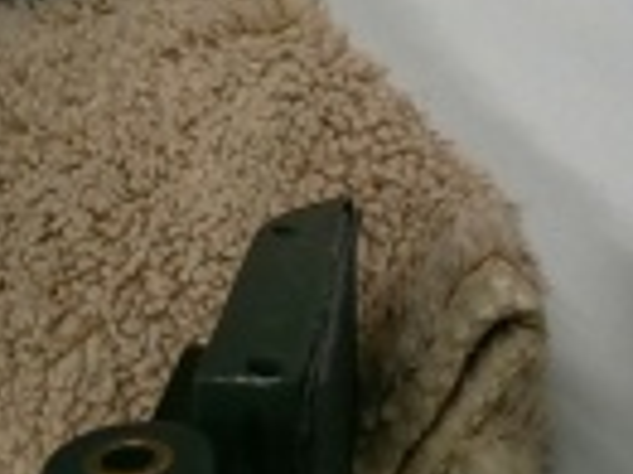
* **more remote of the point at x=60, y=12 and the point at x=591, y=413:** the point at x=60, y=12
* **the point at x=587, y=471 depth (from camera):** 11 cm
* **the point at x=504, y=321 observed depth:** 9 cm
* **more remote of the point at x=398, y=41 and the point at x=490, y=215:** the point at x=398, y=41
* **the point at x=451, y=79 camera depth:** 14 cm
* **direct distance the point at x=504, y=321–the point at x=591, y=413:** 3 cm
